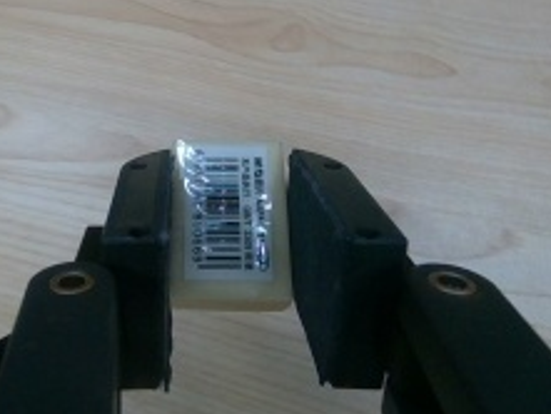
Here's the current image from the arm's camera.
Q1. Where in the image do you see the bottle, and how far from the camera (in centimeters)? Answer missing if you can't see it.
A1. missing

Q2. distance camera the spot at pixel (173, 88)
A rough figure will do.
A2. 19 cm

Q3. What's the camera's distance to the small white eraser? A rough figure will do. Answer missing if you can't see it.
A3. 10 cm

